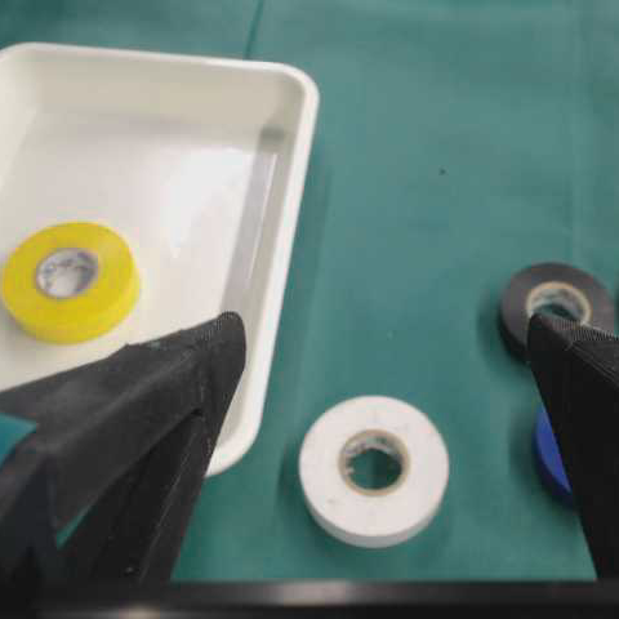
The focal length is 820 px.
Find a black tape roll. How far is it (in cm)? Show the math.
Position in the image: (560, 289)
Edge pixels: (500, 323), (602, 287)
Apparent size = sqrt((602 - 500)**2 + (323 - 287)**2) = 108 px
Physical size ~ 6.6 cm
Depth = focal length * physical size / apparent size = 820 * 6.6 / 108 = 50.1 cm
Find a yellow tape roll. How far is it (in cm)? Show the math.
Position in the image: (70, 284)
Edge pixels: (4, 305), (133, 261)
Apparent size = sqrt((133 - 4)**2 + (305 - 261)**2) = 136 px
Physical size ~ 7.4 cm
Depth = focal length * physical size / apparent size = 820 * 7.4 / 136 = 44.6 cm
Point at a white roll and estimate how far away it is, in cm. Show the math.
Position in the image: (370, 519)
Edge pixels: (373, 396), (373, 547)
Apparent size = 547 - 396 = 151 px
Physical size ~ 7.8 cm
Depth = focal length * physical size / apparent size = 820 * 7.8 / 151 = 42.4 cm
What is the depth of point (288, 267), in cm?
47.1
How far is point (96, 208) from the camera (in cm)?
52.3
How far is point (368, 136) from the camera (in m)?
0.569
